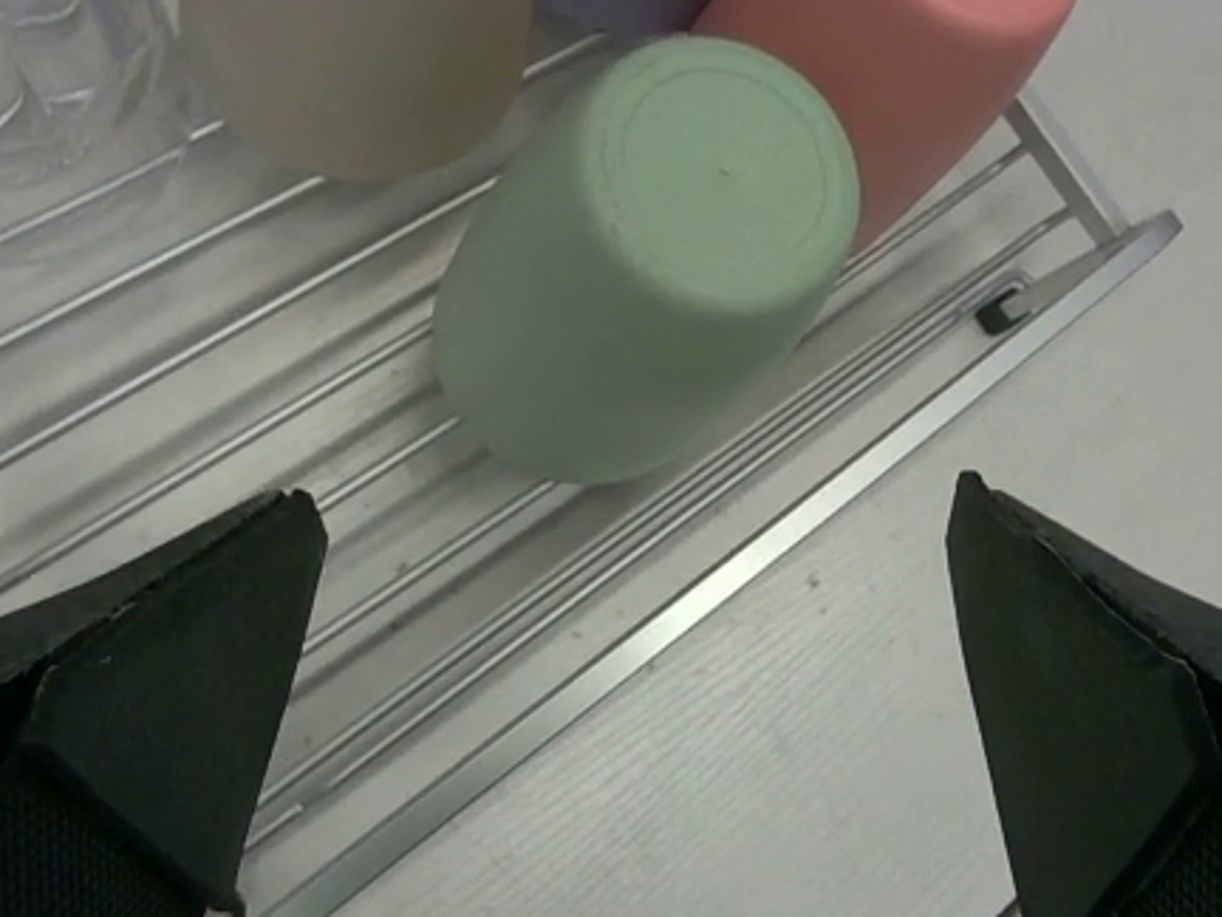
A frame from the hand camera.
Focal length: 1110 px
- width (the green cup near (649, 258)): 2.4 in
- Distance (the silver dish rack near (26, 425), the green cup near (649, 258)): 7.8 in
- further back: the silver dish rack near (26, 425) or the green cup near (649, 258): the silver dish rack
